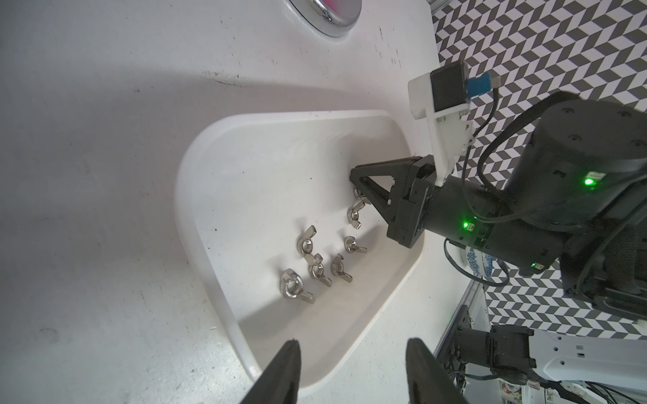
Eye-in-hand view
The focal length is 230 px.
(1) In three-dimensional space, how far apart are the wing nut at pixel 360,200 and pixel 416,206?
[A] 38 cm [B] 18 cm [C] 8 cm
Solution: C
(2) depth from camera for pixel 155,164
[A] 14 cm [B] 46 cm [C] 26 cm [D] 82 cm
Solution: A
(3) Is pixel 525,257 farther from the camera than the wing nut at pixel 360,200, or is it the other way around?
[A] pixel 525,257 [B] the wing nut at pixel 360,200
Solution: B
